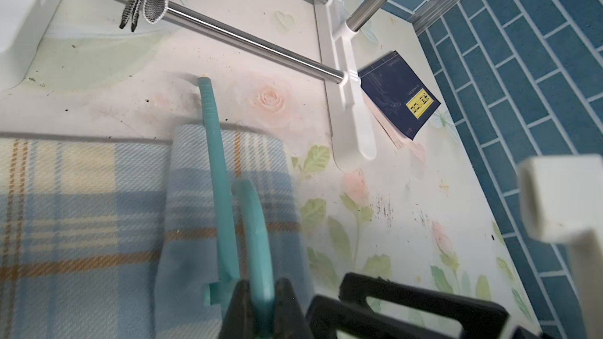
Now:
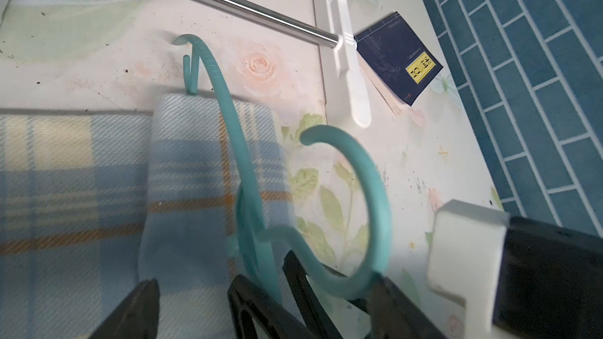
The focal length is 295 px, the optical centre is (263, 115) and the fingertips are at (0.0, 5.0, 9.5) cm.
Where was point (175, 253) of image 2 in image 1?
[191, 282]
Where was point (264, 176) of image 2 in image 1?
[276, 207]
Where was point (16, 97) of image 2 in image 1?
[46, 123]
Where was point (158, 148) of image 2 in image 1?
[177, 177]
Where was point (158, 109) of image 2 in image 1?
[178, 139]
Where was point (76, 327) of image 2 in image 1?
out of view
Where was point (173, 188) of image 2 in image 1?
[189, 216]
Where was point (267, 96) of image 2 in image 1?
[277, 128]
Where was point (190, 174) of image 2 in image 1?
[206, 203]
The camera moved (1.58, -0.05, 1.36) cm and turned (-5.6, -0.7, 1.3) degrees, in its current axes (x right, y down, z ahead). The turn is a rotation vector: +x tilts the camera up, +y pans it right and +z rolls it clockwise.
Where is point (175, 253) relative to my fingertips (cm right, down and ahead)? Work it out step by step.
In image 1: (191, 282)
Lens distortion: small
Without the rotation = (191, 282) rotated by (5.6, 0.7, -1.3) degrees = (201, 247)
Shift in x = 201 - 175 = 26 px
Pixels from centre = 201 - 263 = -62 px
Depth = (focal length * move right - pixels from centre * move ahead) / shift = (295 * 1.58 - (-62) * 1.36) / 26 = (466.1 - (-84.32)) / 26 = 550.42 / 26 = 21.2 cm
Right of the camera ≈ -6.3 cm
Down from the camera ≈ 9.2 cm
From the fingertips = (right, down, depth) - fingertips = (-6.3, 9.2, 21.2) - (0.0, 5.0, 9.5) = (-6.3, 4.2, 11.7) cm
Between the fingers? no
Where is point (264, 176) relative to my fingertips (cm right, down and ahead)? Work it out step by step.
In image 1: (276, 207)
Lens distortion: small
Without the rotation = (276, 207) rotated by (5.6, 0.7, -1.3) degrees = (281, 176)
Shift in x = 281 - 264 = 17 px
Pixels from centre = 281 - 263 = 18 px
Depth = (focal length * move right - pixels from centre * move ahead) / shift = (295 * 1.58 - 18 * 1.36) / 17 = (466.1 - 24.48) / 17 = 441.62 / 17 = 26.0 cm
Right of the camera ≈ 0.1 cm
Down from the camera ≈ 5.0 cm
From the fingertips = (right, down, depth) - fingertips = (0.1, 5.0, 26.0) - (0.0, 5.0, 9.5) = (0.1, 0.0, 16.5) cm
Between the fingers? no
